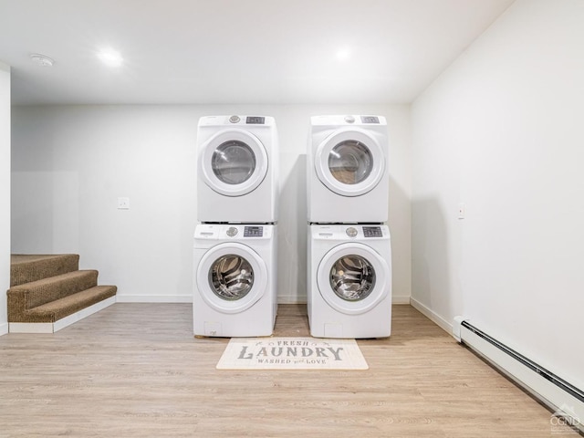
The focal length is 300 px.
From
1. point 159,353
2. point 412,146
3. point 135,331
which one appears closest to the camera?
point 159,353

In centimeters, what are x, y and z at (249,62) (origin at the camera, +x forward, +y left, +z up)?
(244, 34, 126)

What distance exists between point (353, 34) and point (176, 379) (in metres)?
2.47

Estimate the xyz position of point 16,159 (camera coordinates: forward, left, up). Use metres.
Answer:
(3.41, 3.10, 0.67)

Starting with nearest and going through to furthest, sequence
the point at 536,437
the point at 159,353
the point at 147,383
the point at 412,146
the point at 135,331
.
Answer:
the point at 536,437, the point at 147,383, the point at 159,353, the point at 135,331, the point at 412,146

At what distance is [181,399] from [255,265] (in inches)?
38.7

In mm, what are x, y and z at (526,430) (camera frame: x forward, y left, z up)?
(1354, -1052, -946)

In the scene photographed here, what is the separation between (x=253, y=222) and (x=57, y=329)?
188 centimetres

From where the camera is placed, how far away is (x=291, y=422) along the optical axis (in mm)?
1411

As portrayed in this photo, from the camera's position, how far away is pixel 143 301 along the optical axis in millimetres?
3385

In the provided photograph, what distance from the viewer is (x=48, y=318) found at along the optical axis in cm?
249

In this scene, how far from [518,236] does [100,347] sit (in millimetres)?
2868

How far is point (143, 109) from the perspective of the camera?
11.1ft

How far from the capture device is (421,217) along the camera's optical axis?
3.09 meters

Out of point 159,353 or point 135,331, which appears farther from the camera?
point 135,331

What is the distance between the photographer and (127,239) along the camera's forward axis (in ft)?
11.2

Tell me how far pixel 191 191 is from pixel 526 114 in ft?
9.79

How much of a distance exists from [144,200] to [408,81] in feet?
9.84

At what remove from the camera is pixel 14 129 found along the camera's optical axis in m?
3.41

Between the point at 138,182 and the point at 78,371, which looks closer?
the point at 78,371

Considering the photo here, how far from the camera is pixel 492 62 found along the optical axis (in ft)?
6.49

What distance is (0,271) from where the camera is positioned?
246 cm
